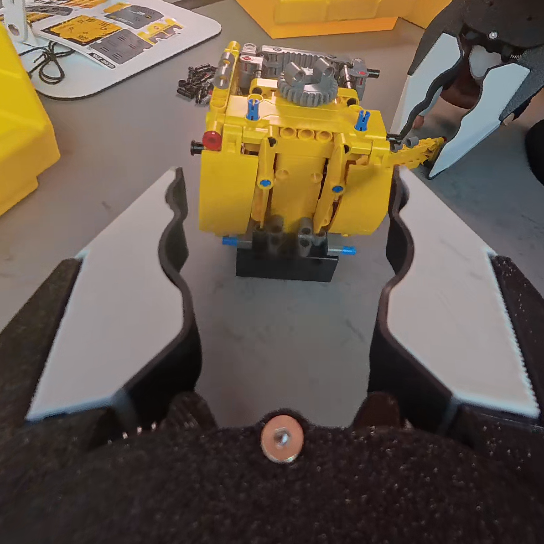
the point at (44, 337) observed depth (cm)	8
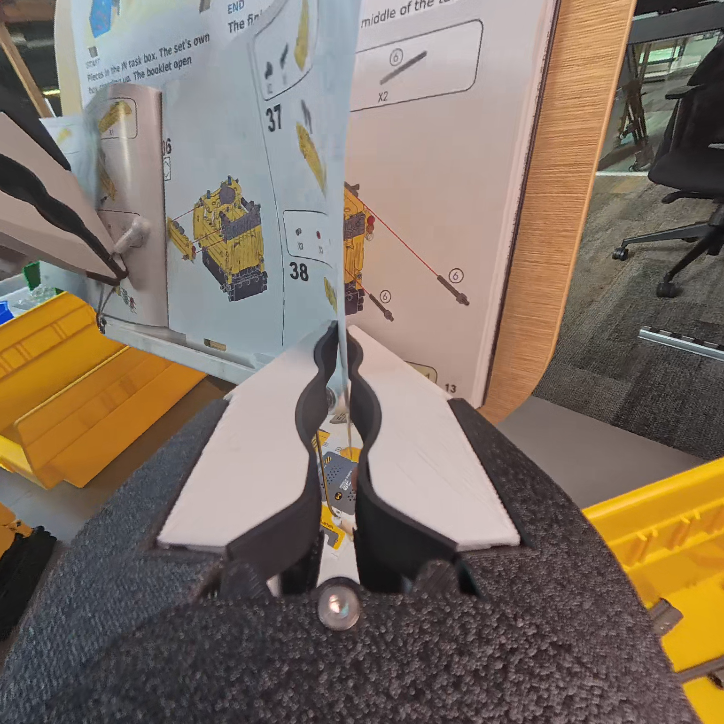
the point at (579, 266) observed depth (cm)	196
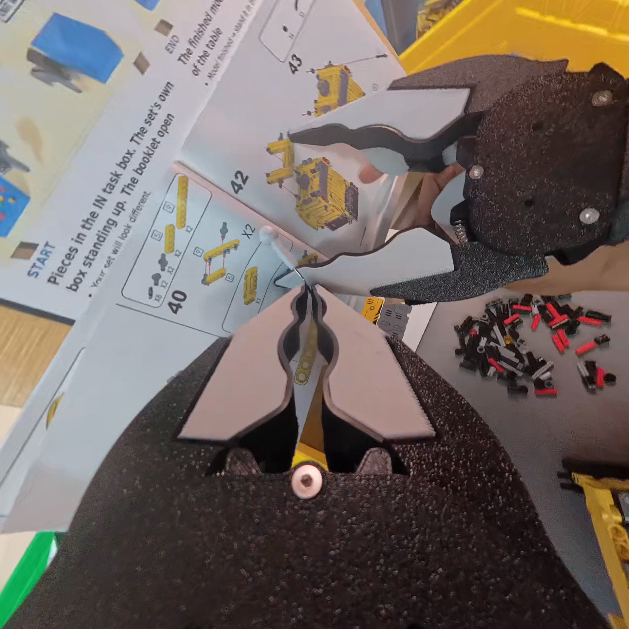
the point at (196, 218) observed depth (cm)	14
